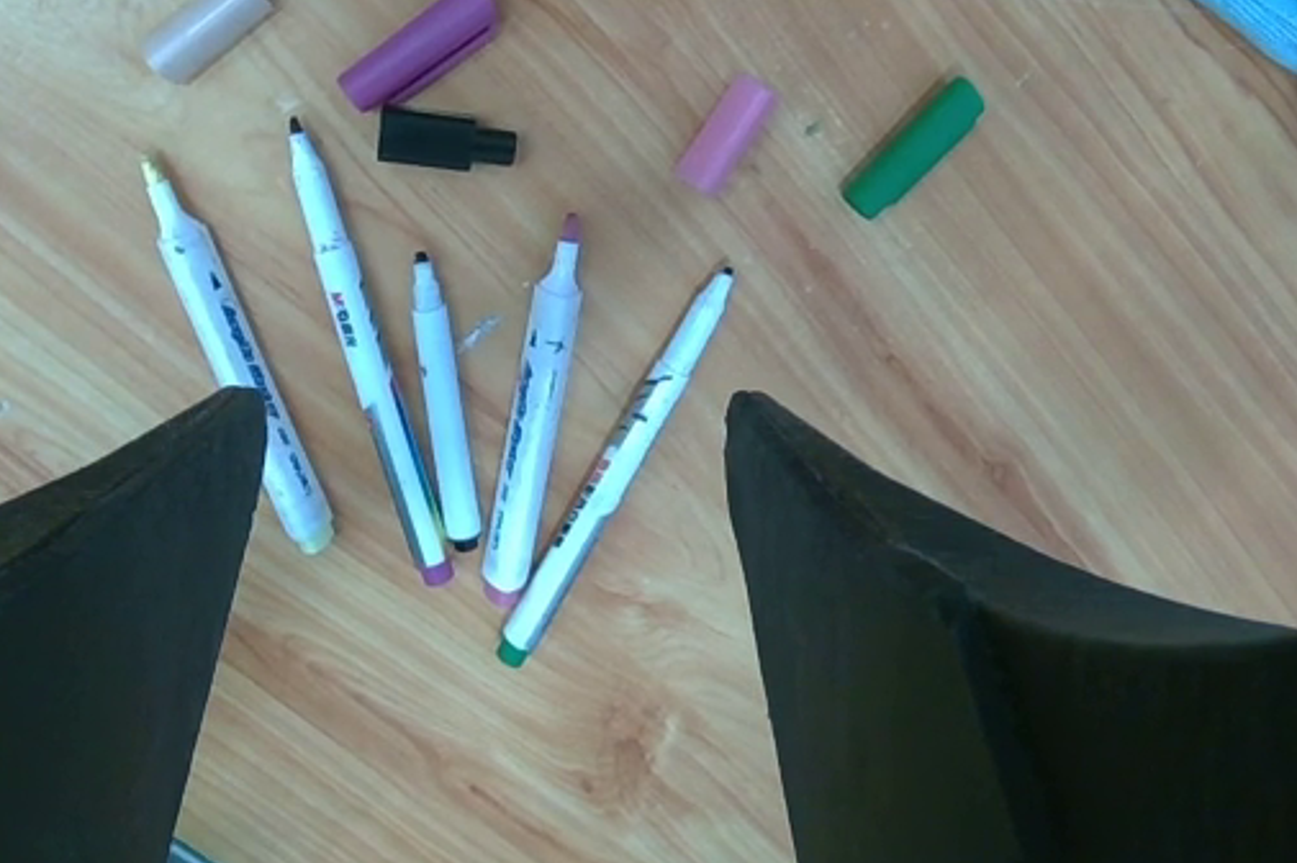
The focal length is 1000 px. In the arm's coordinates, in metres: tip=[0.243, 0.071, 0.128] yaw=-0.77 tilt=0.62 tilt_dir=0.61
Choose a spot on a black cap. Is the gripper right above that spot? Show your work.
Black cap: at (419, 139)
Where the gripper would land: (450, 249)
Error right in the picture ≈ -0.007 m
Error up in the picture ≈ 0.029 m
Picture right, in the arm's axes = (cos(yaw), sin(yaw)) = (cos(-0.77), sin(-0.77)) = (0.718, -0.696)
Picture up, in the arm's axes = (-sin(yaw), cos(yaw)) = (0.696, 0.718)
Move = error right × picture right + error up × picture up = -0.007 × (0.718, -0.696) + 0.029 × (0.696, 0.718) = (0.015, 0.026) m
Target = tip + move = (0.243, 0.071) + (0.015, 0.026) = (0.258, 0.097) m
Distance to move = √(0.015² + 0.026²) = 0.030 m
Lined up (within 0.02 m)? 0.030 ≥ 0.02, so no
